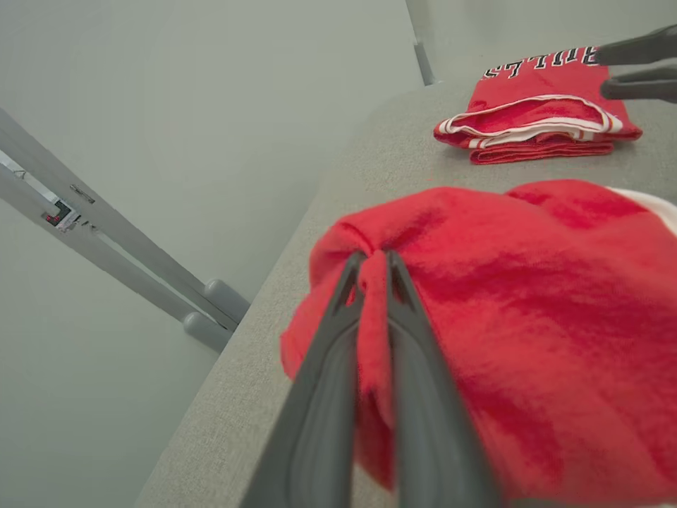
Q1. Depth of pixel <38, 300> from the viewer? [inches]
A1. 17.8 inches

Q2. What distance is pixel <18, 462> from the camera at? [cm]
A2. 43.9 centimetres

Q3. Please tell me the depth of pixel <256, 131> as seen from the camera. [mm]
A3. 714 millimetres

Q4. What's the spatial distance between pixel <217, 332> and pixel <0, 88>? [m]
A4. 0.466 metres

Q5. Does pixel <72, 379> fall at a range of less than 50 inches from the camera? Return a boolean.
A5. True

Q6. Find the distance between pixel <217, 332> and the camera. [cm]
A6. 66.7 centimetres

